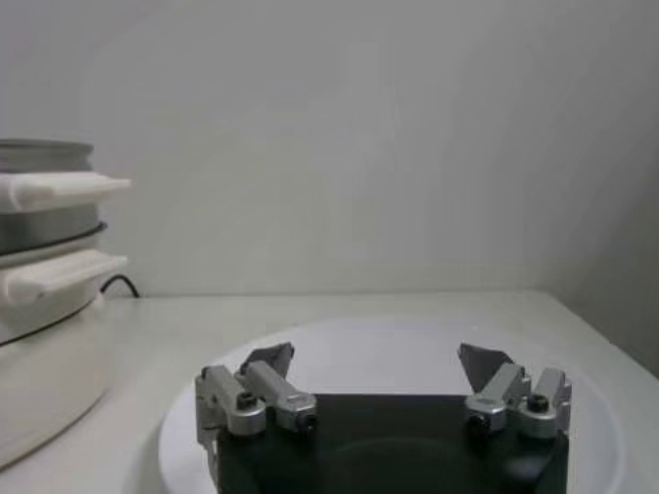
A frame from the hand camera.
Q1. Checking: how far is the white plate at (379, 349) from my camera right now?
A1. The white plate at (379, 349) sits about 44.7 centimetres away.

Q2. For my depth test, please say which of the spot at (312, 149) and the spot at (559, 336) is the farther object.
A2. Farther: the spot at (312, 149)

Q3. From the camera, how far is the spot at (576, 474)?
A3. I'd say 24.7 centimetres.

